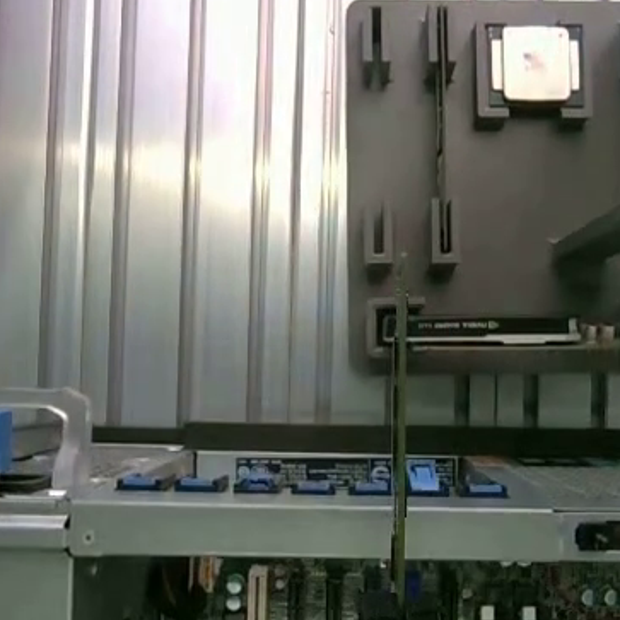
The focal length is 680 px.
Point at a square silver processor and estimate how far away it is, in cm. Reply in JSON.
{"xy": [535, 53], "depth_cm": 37.3}
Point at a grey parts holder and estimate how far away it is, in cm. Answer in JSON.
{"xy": [497, 175], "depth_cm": 38.3}
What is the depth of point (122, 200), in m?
0.384
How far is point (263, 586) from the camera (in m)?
0.351
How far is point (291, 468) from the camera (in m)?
0.365
